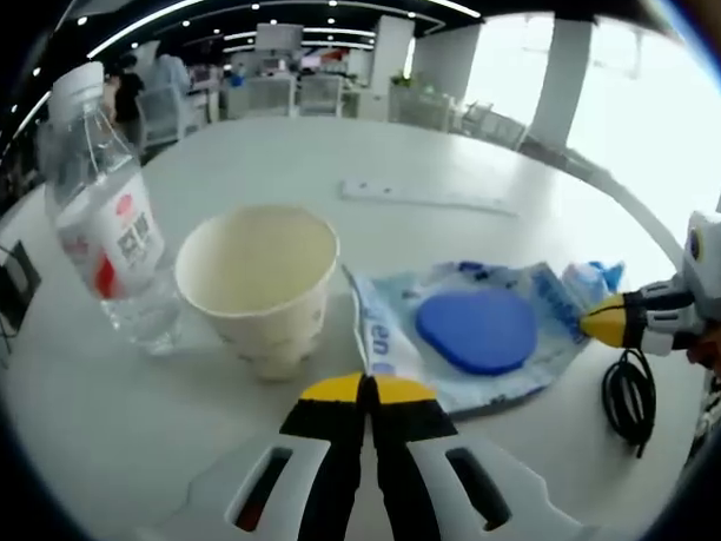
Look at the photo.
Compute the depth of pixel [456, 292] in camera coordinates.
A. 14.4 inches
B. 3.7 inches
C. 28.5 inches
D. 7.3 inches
D.
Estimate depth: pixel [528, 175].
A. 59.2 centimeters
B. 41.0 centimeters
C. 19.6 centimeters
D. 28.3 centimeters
A.
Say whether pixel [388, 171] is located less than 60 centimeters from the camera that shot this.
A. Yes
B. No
A.
